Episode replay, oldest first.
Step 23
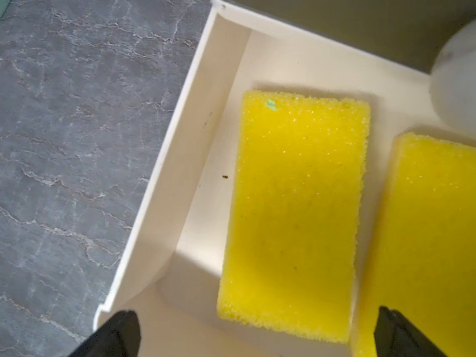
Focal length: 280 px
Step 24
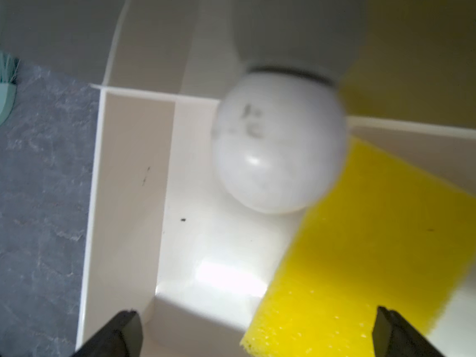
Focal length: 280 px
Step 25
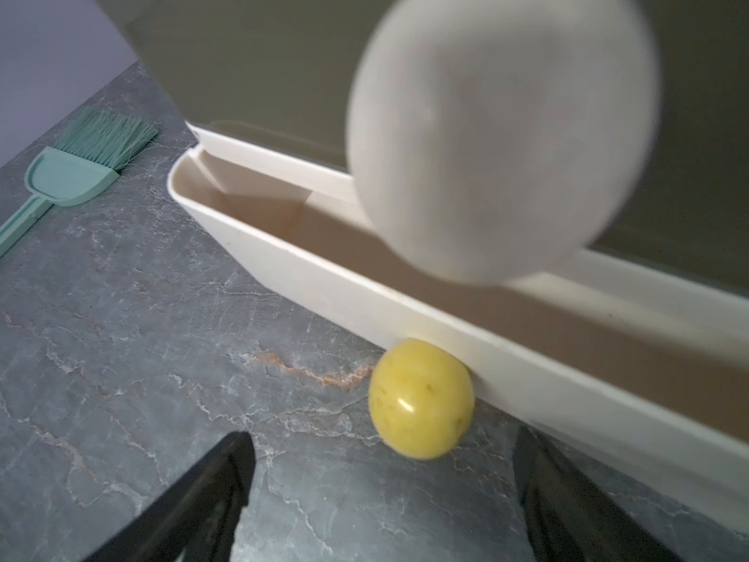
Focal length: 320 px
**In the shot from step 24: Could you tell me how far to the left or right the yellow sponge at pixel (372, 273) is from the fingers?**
Right by 0.052 m

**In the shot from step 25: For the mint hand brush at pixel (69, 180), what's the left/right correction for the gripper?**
Left by 0.329 m

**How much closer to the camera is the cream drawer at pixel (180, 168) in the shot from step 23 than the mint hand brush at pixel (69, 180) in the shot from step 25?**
0.190 m

